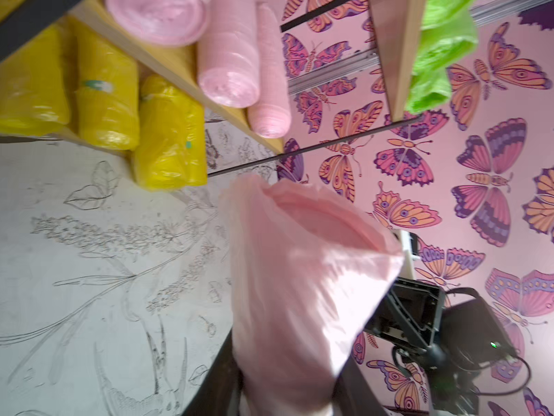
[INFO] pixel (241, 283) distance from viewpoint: 7.3 cm.
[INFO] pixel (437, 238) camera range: 65.8 cm.
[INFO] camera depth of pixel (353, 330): 6.7 cm.
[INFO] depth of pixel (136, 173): 30.2 cm.
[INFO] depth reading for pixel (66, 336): 23.7 cm.
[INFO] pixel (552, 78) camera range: 57.1 cm.
